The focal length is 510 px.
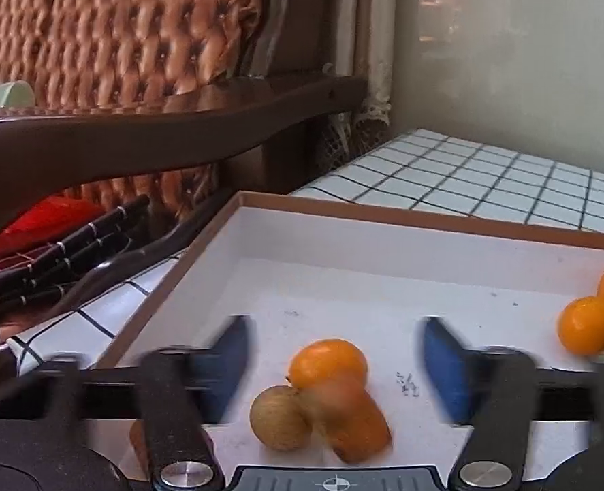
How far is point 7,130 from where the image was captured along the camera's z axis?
0.26m

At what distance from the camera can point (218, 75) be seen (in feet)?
1.82

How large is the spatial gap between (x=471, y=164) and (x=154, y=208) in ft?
1.27

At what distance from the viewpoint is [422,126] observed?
687 millimetres

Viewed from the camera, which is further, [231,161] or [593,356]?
[231,161]

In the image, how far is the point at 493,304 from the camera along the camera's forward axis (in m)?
0.29

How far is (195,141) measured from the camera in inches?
15.97

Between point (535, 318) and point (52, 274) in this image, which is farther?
point (52, 274)

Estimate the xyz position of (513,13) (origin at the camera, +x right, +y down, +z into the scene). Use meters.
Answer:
(0.266, -0.291, 0.555)

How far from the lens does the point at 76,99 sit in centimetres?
70.2

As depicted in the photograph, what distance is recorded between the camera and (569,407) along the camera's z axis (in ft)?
0.28

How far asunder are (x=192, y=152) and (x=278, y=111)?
117 millimetres

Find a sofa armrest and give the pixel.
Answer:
(65,157)

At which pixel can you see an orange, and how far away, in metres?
(328, 364), 0.209 metres

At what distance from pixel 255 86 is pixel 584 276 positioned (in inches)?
14.32

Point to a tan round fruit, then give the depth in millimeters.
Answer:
[280, 417], 189 millimeters

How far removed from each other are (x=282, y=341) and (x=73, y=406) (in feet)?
0.61

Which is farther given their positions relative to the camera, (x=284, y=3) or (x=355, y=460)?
(x=284, y=3)

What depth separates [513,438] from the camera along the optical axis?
6.9cm

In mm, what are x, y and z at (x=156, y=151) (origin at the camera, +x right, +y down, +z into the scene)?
(-111, -70, 373)

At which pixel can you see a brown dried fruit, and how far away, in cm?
[347, 419], 18.1 cm

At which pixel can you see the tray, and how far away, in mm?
[473, 221], 295 mm
